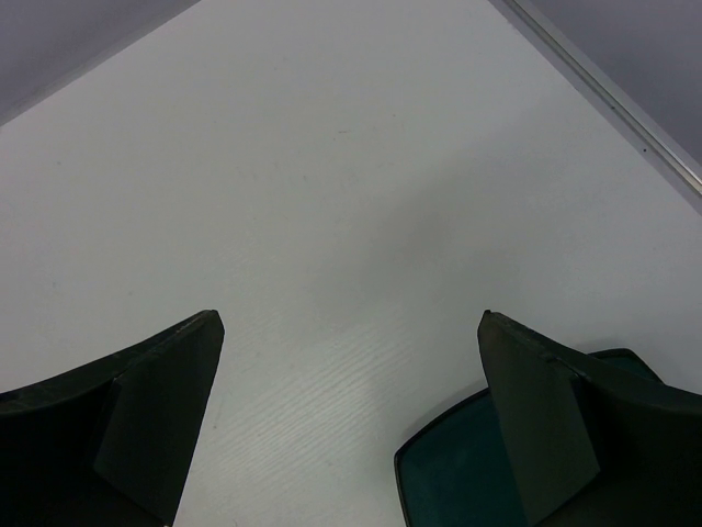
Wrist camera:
(1) How far back from the lens is point (532, 62), in metres? Use a full sentence.
Solution: The image puts point (532, 62) at a depth of 0.359 m.
(2) Of point (365, 419) and point (540, 478), is the latter farther from the camera?
Solution: No.
(3) Looking at this photo, what's the depth of point (134, 216), in metres? Use a full sentence.
Solution: Seen from the camera, point (134, 216) lies at a depth of 0.395 m.
(4) Determine whether point (330, 281) is positioned at a distance of less than 0.16 m from the camera.
Solution: No.
(5) distance point (532, 62) and point (540, 478)
I need it in metres. Use a full sentence.
Solution: Point (532, 62) and point (540, 478) are 0.357 m apart.
(6) Which one is closer to the lens, point (308, 209) or point (369, 484), in this image? Use a full sentence.
Solution: Checking point (308, 209) against point (369, 484), the one with less depth is point (369, 484).
(7) Please give distance of point (369, 484) from point (308, 209). I need it in metres. Use a full sentence.
Solution: A straight line from point (369, 484) to point (308, 209) would be 0.212 m long.
(8) How far is point (365, 419) to point (134, 216), in metres? Use a full sentence.
Solution: The real-world distance between point (365, 419) and point (134, 216) is approximately 0.274 m.
